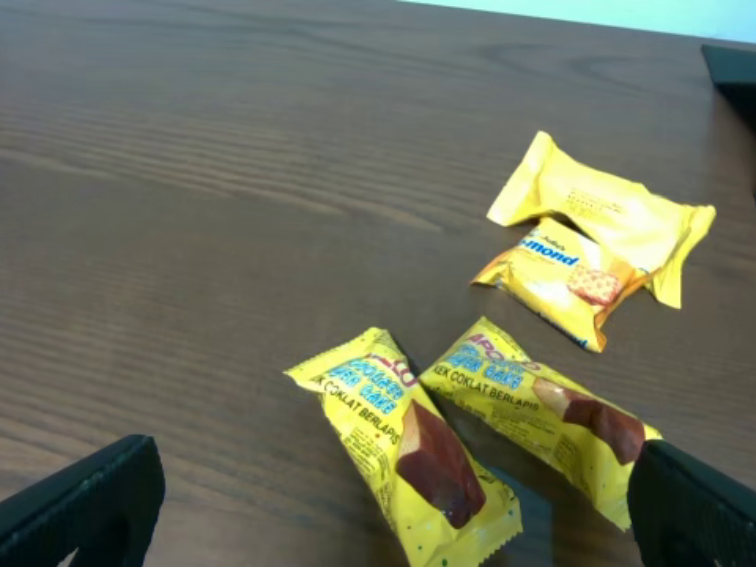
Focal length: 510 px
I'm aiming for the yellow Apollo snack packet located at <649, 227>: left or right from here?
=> Right, as far as I can tell.
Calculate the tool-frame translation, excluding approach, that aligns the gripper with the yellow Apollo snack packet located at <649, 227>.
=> Move the gripper 14.1 cm right and 2.3 cm down.
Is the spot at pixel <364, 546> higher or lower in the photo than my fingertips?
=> The spot at pixel <364, 546> is lower in the photo.
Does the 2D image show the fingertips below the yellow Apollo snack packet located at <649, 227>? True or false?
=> True.
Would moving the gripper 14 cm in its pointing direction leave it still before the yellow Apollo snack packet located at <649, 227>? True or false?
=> true
